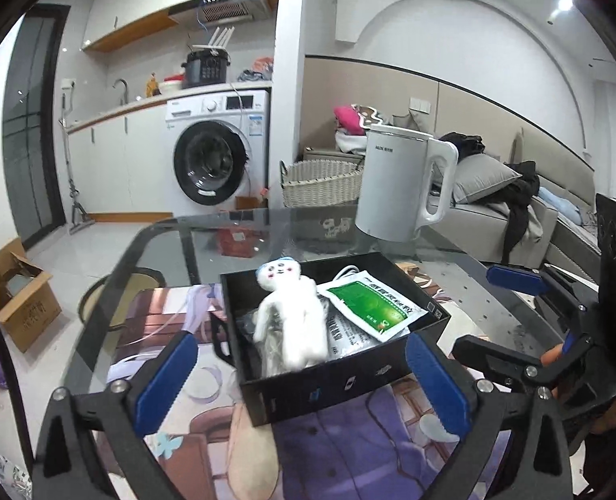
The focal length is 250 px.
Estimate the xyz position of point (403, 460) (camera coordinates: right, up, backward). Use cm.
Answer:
(7.7, -16.4, -13.1)

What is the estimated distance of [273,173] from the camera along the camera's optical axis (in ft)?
4.376

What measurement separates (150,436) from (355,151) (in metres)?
1.569

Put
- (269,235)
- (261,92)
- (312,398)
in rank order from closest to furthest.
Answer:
(312,398) < (269,235) < (261,92)

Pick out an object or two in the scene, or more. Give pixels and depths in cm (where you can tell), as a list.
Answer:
- black box [344,380]: 16.2 cm
- white kettle [401,185]: 43.5 cm
- printed mat [344,457]: 13.9 cm
- wicker basket [320,185]: 107.7 cm
- glass table [174,250]
- white plush doll [292,315]: 15.5 cm

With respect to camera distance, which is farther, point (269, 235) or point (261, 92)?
point (261, 92)

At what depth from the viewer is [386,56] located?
1.377m

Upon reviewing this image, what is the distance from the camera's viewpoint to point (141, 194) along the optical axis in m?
1.448

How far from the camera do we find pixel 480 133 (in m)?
1.548

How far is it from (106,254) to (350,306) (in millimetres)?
1646

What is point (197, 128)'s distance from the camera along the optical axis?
111.4 cm

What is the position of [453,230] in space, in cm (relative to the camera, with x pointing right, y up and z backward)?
(78.9, 11.3, -117.9)

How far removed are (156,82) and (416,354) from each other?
90.05 inches

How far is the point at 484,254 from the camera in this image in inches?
48.62

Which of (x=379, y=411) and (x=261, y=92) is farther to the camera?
(x=261, y=92)

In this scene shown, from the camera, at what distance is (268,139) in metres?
1.262

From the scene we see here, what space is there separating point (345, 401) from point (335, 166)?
1.337m

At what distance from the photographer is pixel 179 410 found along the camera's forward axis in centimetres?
15.9
